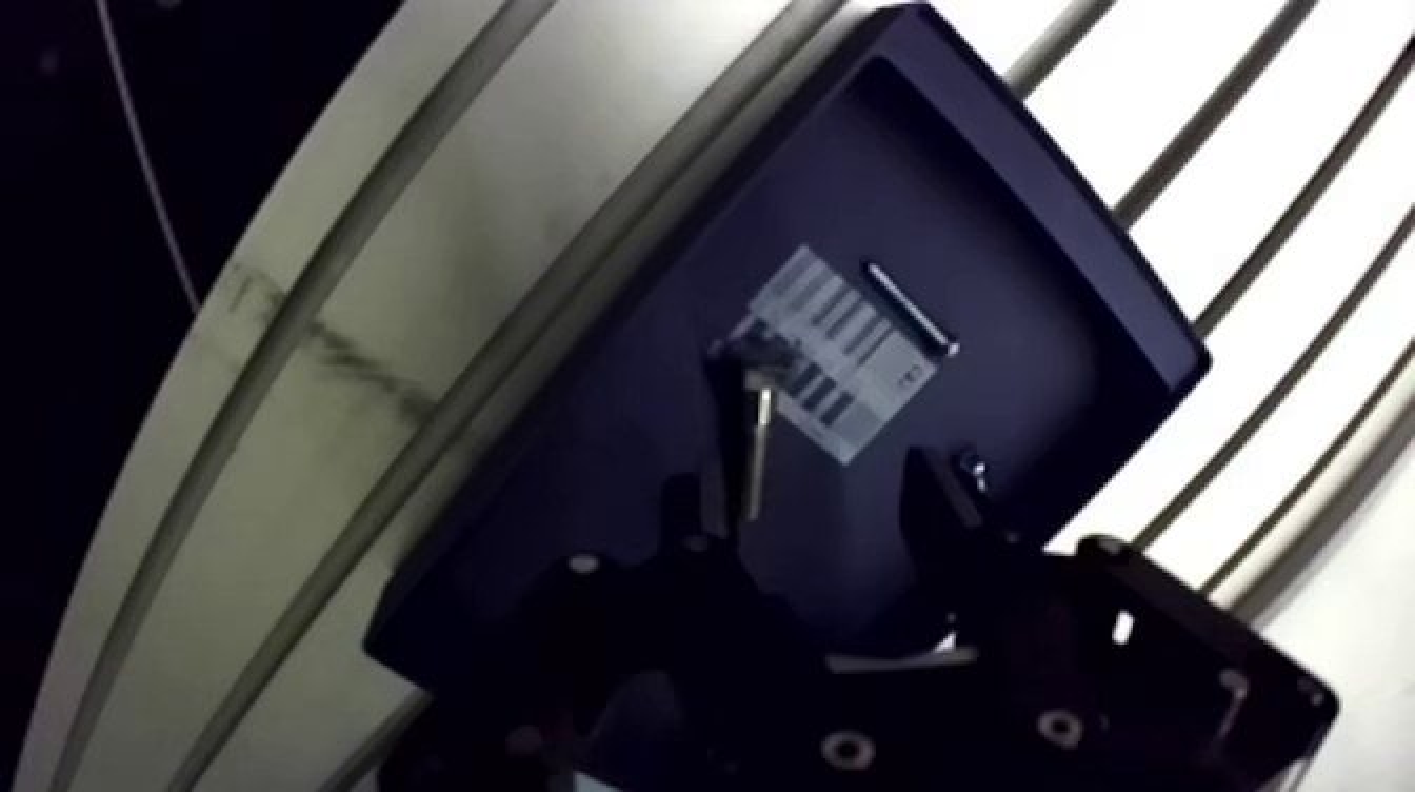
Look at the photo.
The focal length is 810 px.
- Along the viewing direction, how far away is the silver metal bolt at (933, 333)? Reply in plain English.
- Its depth is about 7.7 inches.
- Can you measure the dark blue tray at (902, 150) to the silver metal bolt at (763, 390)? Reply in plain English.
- approx 2.6 inches
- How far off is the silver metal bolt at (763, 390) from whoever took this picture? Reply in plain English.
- Its depth is about 7.5 inches.
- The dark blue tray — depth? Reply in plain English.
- Estimated at 7.1 inches.
